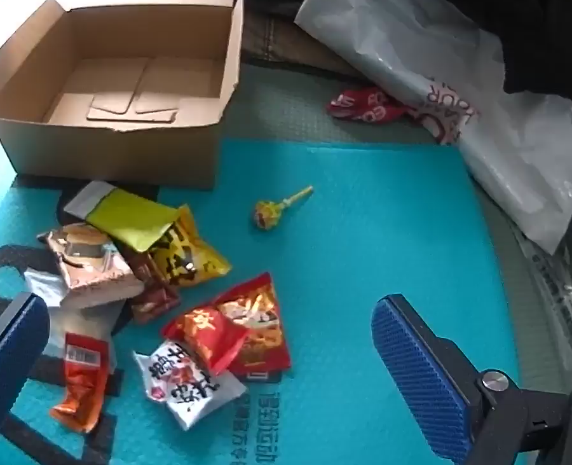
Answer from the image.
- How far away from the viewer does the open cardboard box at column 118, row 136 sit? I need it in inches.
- 12.1 inches.
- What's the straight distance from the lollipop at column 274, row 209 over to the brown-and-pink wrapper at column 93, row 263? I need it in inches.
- 6.6 inches.
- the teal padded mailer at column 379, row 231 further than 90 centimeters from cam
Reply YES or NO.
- NO.
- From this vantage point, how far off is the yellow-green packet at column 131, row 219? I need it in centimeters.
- 32.1 centimeters.
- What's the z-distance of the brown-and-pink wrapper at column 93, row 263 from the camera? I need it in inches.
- 11.2 inches.
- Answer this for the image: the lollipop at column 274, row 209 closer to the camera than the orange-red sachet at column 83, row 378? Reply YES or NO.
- NO.
